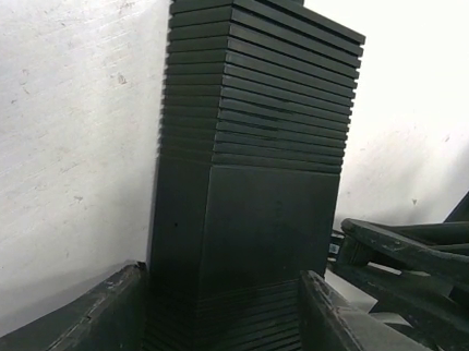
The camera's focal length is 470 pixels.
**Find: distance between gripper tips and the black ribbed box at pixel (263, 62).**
6.6cm.

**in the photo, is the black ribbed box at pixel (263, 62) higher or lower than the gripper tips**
Higher.

